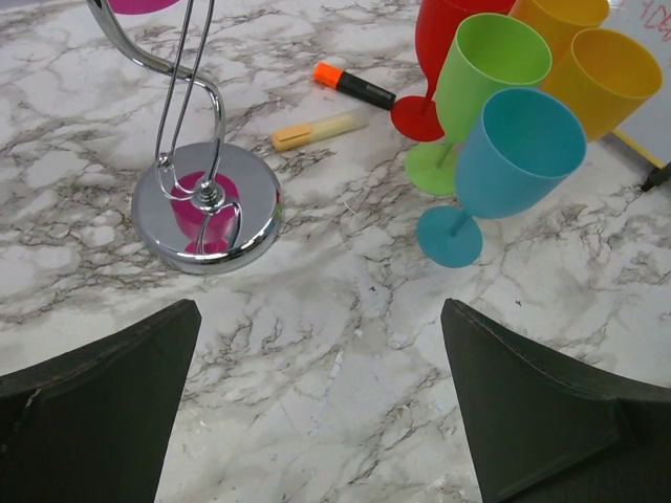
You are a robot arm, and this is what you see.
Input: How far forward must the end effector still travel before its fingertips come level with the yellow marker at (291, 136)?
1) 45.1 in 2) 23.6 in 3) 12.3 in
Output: 3)
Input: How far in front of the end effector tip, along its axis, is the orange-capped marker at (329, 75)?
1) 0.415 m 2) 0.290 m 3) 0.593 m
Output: 1)
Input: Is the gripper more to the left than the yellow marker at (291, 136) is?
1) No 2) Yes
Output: 1)
